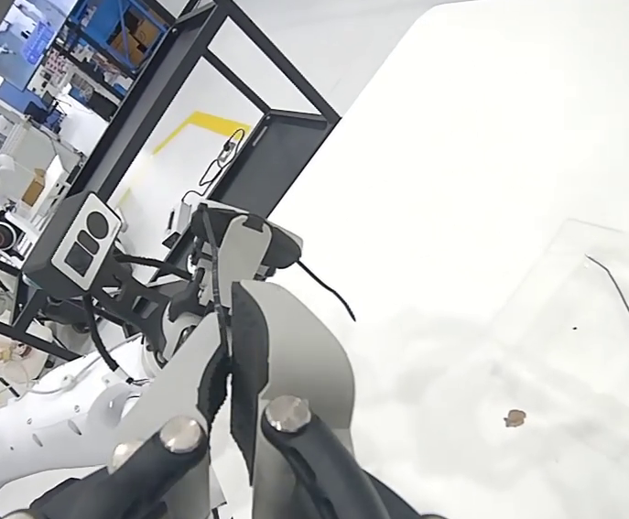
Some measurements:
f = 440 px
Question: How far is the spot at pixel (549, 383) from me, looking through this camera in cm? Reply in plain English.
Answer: Looks like 30 centimetres.

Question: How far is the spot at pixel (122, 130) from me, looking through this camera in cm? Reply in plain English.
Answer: Looks like 103 centimetres.

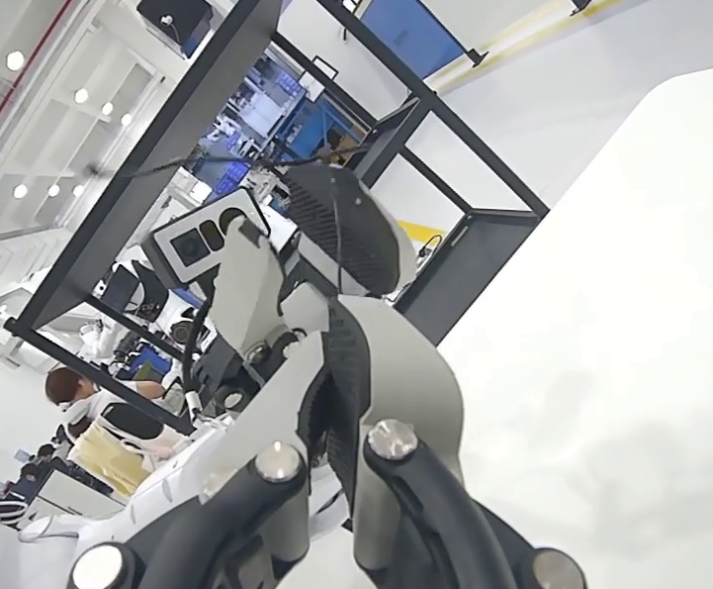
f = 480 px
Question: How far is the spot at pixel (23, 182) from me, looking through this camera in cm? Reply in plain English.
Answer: Looks like 510 centimetres.

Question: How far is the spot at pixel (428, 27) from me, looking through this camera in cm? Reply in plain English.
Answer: Looks like 431 centimetres.

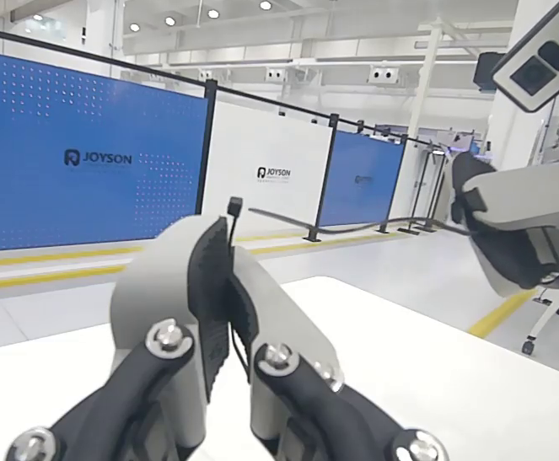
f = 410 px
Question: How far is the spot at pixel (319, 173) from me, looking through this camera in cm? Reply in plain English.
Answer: Looks like 351 centimetres.

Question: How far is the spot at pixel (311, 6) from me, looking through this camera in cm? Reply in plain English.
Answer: Looks like 627 centimetres.

